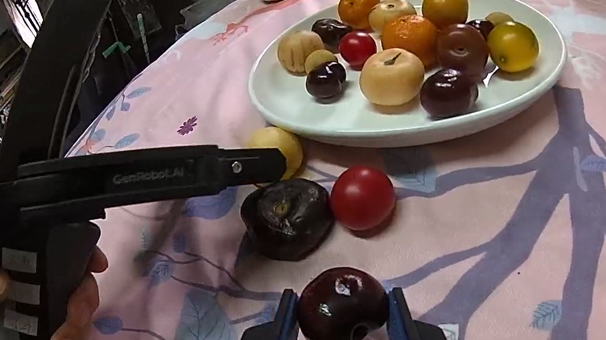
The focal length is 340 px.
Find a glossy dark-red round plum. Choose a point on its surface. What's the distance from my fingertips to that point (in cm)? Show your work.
Where the fingertips would meet: at (347, 307), depth ≈ 12.9 cm
Glossy dark-red round plum: at (341, 310), depth ≈ 11.1 cm
Forward = object depth - fingertip depth = 11.1 - 12.9 = -1.8 cm
Right of the fingertips ≈ -0.2 cm
Down from the fingertips ≈ -0.4 cm
Total distance = √(forward² + right² + down²) = √((-1.8)² + (-0.2)² + (-0.4)²) = 1.9 cm
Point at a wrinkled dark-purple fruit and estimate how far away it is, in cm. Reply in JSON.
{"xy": [287, 218], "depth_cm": 16.5}
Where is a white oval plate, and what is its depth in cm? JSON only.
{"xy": [538, 88], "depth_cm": 15.5}
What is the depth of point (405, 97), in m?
0.20
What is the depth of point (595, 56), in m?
0.21
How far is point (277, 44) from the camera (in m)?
0.29
